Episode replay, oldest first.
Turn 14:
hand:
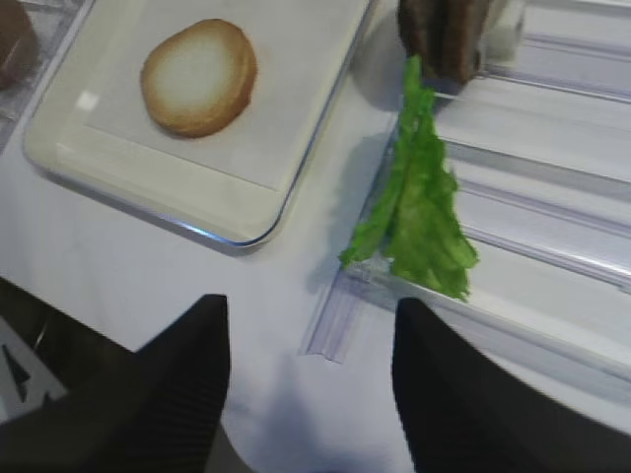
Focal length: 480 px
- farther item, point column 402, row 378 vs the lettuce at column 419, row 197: the lettuce at column 419, row 197
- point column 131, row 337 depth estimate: 34.6 cm
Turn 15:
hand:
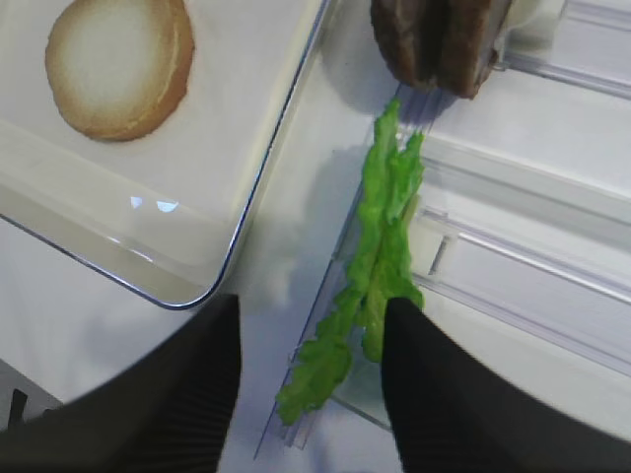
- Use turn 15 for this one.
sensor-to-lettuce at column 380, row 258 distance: 14.7 cm
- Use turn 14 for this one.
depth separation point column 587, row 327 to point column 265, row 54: 11.9 cm
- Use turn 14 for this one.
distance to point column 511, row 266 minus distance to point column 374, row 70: -6.8 cm
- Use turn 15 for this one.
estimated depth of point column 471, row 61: 16.0 cm
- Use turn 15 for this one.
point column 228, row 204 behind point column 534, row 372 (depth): 5.4 cm
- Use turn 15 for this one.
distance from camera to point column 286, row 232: 25.6 cm
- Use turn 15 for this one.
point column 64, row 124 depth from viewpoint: 31.0 cm
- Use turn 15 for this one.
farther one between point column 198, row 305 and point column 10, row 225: point column 10, row 225
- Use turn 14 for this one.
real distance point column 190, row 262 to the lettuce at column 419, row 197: 18.6 cm
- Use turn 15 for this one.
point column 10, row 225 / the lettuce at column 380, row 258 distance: 28.5 cm
